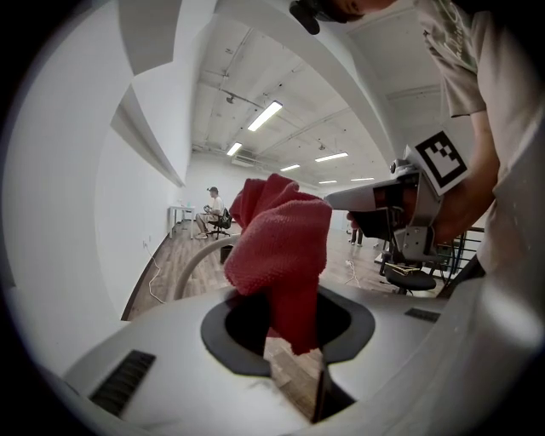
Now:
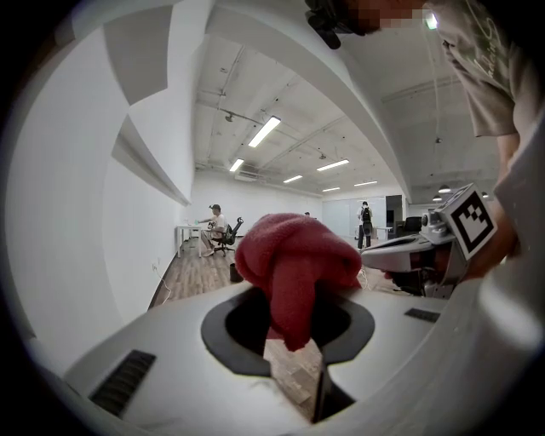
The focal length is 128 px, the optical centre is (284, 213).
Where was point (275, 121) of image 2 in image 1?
[277, 106]
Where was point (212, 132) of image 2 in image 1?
[212, 113]
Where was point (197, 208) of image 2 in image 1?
[190, 191]
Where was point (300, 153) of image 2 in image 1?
[299, 142]
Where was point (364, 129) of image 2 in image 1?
[365, 121]
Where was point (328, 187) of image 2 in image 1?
[325, 180]
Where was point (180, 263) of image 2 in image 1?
[172, 243]
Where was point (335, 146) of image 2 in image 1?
[335, 137]
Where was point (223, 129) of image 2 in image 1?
[223, 110]
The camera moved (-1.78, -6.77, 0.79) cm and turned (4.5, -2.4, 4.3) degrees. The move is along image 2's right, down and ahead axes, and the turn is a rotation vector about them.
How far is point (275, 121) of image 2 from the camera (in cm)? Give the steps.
Same point in image 1: (277, 106)
Lens distortion: too large to triangulate
Depth by eye ≈ 208.2 cm
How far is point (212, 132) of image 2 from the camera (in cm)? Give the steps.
Same point in image 1: (212, 113)
Lens distortion: too large to triangulate
Depth by eye ≈ 274.2 cm
